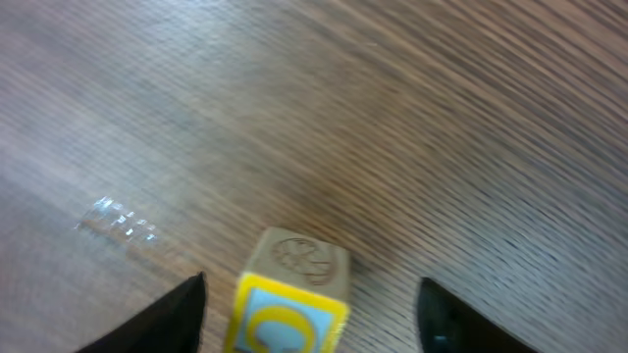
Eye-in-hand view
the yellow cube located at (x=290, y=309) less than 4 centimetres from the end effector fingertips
yes

